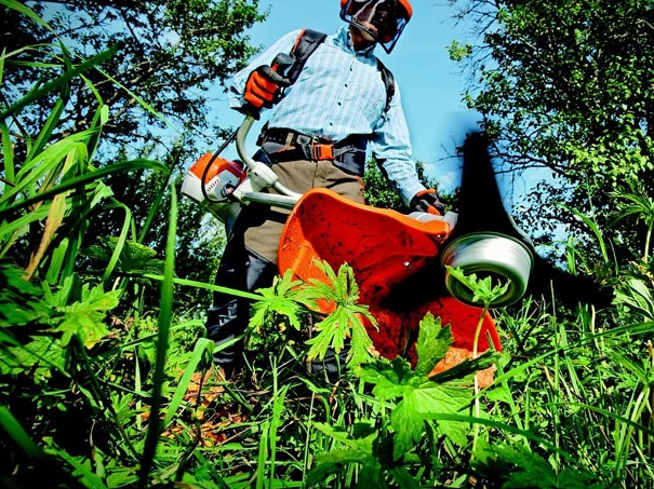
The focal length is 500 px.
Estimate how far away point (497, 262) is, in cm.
102.8
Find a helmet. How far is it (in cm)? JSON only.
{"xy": [377, 8], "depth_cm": 203.5}
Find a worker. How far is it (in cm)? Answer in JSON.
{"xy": [320, 135], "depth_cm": 192.3}
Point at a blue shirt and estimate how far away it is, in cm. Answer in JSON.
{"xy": [341, 103], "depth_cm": 197.2}
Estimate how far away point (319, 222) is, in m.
1.26
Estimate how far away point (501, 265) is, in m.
1.03
